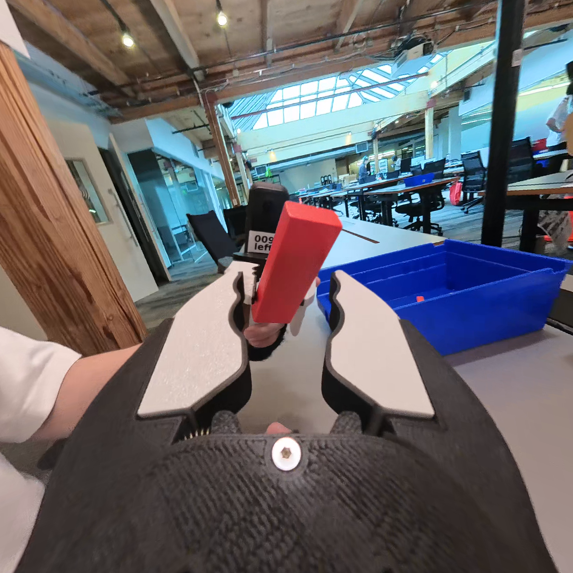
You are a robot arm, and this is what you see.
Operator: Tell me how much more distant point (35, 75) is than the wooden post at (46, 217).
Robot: The camera's distance to point (35, 75) is greater than its distance to the wooden post at (46, 217) by 225.8 cm.
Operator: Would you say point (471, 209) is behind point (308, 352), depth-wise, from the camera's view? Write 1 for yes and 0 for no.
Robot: 1
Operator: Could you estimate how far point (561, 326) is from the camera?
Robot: Measured from the camera, point (561, 326) is 34.9 cm away.
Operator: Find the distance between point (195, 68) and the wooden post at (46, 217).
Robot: Going straight from point (195, 68) to the wooden post at (46, 217) covers 453.3 cm.
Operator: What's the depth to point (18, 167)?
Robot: The estimated depth of point (18, 167) from the camera is 56.6 cm.
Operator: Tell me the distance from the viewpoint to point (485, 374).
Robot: The range from the camera to point (485, 374) is 29.7 cm.
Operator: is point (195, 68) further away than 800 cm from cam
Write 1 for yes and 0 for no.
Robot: 0
